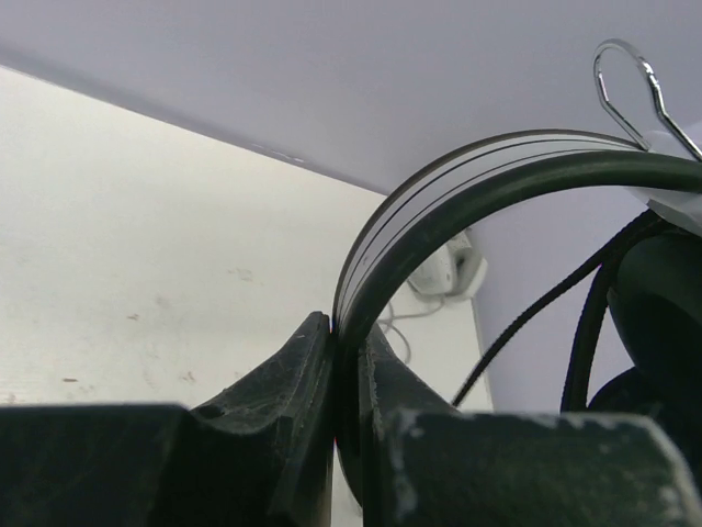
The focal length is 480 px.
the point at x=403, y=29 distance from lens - 21.9 in.
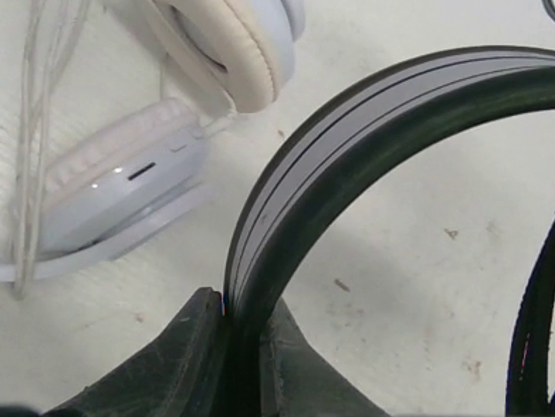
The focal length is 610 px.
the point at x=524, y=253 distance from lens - 17.4 in.
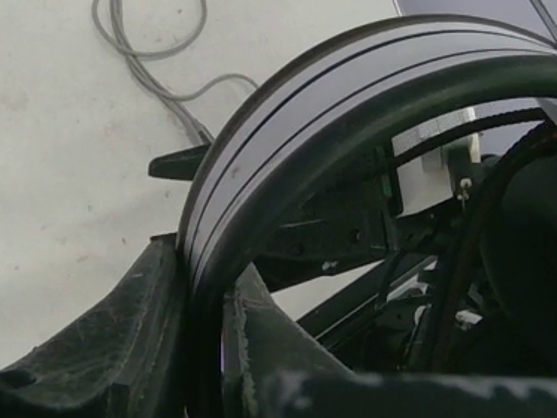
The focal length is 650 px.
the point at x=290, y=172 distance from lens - 4.2 in.
